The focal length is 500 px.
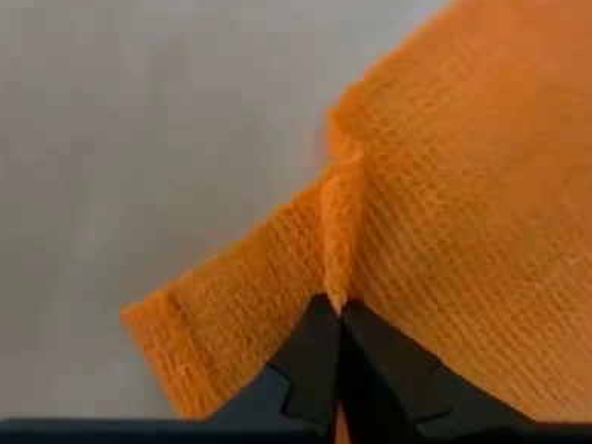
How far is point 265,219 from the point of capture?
10.1 centimetres

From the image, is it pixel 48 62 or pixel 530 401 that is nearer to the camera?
pixel 48 62

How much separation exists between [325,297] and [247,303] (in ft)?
0.06

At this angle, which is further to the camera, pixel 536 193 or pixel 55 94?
pixel 536 193

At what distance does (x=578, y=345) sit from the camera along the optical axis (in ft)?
0.37

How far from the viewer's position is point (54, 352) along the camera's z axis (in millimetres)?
98

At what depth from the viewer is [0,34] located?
0.09 m

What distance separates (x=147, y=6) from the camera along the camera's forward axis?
0.300 feet

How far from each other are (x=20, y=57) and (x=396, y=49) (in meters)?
0.07

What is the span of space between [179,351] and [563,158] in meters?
0.10

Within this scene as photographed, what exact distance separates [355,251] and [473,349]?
36mm

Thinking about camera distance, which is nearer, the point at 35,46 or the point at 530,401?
the point at 35,46

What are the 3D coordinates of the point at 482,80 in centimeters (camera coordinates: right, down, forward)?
(4.1, -3.1, 10.9)

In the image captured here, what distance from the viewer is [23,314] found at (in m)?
0.10

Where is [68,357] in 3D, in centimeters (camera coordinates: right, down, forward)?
(-4.6, 2.7, 9.8)

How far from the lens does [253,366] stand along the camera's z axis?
106 millimetres

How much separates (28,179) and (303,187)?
0.172ft

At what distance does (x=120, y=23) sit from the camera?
0.299 feet

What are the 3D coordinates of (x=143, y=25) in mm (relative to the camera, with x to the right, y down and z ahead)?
(-28, -36, 92)

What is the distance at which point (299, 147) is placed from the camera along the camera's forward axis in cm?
9.9
